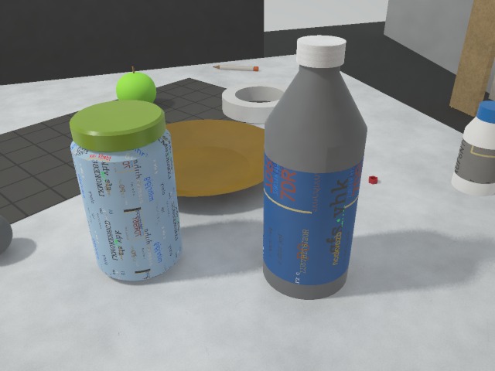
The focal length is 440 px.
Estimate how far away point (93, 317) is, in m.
0.326
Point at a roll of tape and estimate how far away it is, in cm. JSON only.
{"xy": [251, 94], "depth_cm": 71.4}
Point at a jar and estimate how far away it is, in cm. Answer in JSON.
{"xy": [128, 187], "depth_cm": 30.9}
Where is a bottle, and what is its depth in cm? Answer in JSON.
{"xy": [312, 175], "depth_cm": 28.4}
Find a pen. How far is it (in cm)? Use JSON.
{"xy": [237, 67], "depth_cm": 87.1}
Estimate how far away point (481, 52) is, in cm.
278.7
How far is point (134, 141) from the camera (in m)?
0.298
